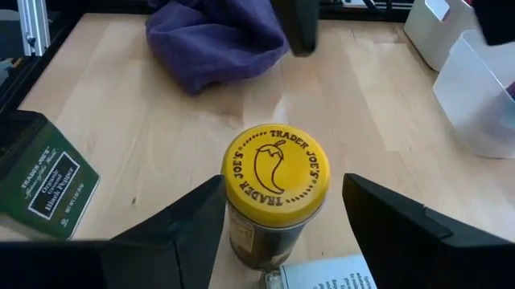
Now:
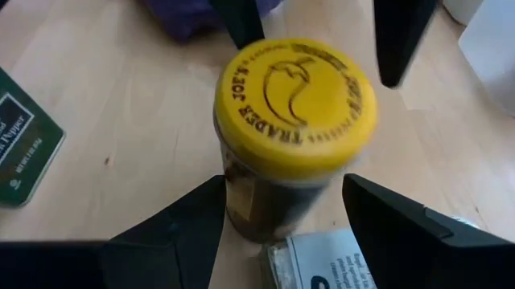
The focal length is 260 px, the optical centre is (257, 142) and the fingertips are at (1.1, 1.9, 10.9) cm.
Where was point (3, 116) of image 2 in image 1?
[60, 169]
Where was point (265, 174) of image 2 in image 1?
[260, 224]
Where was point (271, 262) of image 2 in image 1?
[267, 286]
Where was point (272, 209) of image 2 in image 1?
[266, 246]
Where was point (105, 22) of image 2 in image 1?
[130, 76]
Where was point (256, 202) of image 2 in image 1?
[255, 242]
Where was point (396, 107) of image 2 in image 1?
[377, 149]
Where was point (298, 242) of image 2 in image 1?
[289, 269]
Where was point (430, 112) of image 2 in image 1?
[406, 153]
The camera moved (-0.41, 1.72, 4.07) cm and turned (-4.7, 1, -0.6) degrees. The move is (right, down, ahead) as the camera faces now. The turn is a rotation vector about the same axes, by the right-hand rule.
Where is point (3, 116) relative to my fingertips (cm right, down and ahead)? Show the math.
In image 1: (60, 169)
Lens distortion: small
Without the rotation = (60, 169) rotated by (4.7, -1, 0.6) degrees = (54, 146)
Shift in x = 54 − 3 = 51 px
Pixels from centre = 54 − 257 = -203 px
Depth = (focal length × move right − pixels from centre × move ahead) ÷ shift = (260 × (-0.41) − (-203) × 4.07) ÷ 51 = (-106.6 − (-826.21)) ÷ 51 = 719.61 ÷ 51 = 14.1 cm
Right of the camera ≈ -14.0 cm
Down from the camera ≈ -1.4 cm
From the fingertips = (right, down, depth) − fingertips = (-14.0, -1.4, 14.1) − (1.1, 1.9, 10.9) = (-15.1, -3.3, 3.2) cm
Between the fingers? no
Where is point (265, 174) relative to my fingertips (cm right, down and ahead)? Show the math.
In image 1: (260, 224)
Lens distortion: small
Without the rotation = (260, 224) rotated by (4.7, -1, 0.6) degrees = (255, 201)
Shift in y = 201 − 174 = 27 px
Pixels from centre = 201 − 142 = 59 px
Depth = (focal length × move down − pixels from centre × move ahead) ÷ shift = (260 × 1.72 − 59 × 4.07) ÷ 27 = (447.2 − 240.13) ÷ 27 = 207.07 ÷ 27 = 7.7 cm
Right of the camera = (x − centre x) × depth ÷ focal length = (265 − 257) × 7.7 ÷ 260 = 0.2 cm
Down from the camera = (y − centre y) × depth ÷ focal length = (174 − 142) × 7.7 ÷ 260 = 0.9 cm
From the fingertips = (right, down, depth) − fingertips = (0.2, 0.9, 7.7) − (1.1, 1.9, 10.9) = (-0.9, -1.0, -3.2) cm
Between the fingers? no
